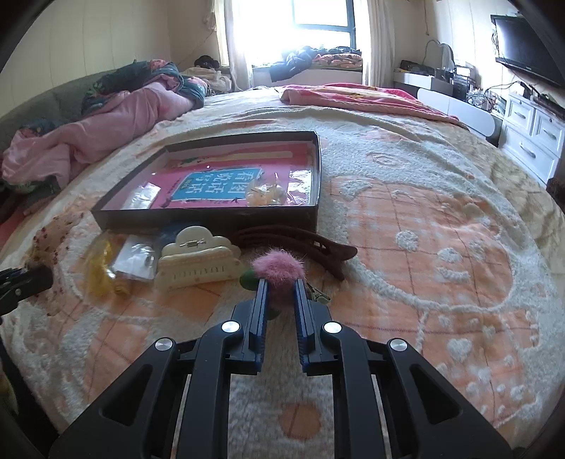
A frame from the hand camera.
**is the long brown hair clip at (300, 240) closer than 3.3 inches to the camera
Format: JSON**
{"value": false}

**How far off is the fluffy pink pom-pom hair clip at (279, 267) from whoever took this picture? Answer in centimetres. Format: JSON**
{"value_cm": 12.3}

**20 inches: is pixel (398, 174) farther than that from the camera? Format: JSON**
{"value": false}

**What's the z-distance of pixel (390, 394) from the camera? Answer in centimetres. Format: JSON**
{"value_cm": 5.0}

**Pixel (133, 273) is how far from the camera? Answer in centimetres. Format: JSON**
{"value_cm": 15.3}

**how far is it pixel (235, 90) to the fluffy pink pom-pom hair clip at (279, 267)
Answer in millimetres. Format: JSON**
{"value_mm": 2632}

